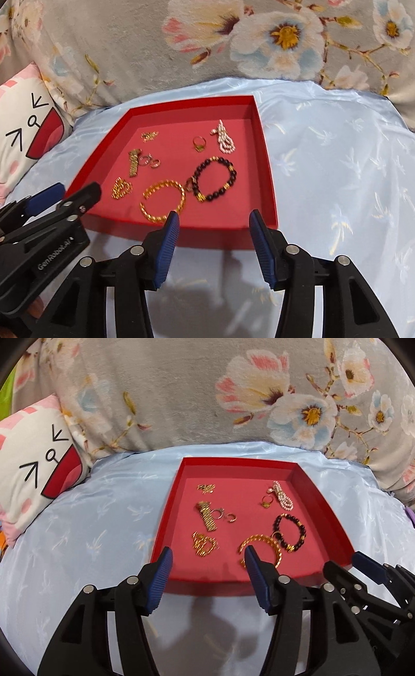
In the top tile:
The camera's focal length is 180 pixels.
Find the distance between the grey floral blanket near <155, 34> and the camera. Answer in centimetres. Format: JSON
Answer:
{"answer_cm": 30}
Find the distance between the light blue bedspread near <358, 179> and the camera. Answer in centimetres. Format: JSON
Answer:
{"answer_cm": 18}
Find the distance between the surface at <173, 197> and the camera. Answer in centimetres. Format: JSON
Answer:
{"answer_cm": 22}
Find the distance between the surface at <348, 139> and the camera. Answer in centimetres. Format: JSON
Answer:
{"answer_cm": 22}
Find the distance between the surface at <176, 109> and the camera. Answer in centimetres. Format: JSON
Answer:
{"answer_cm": 32}
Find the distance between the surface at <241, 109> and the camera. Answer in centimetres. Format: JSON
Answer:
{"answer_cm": 31}
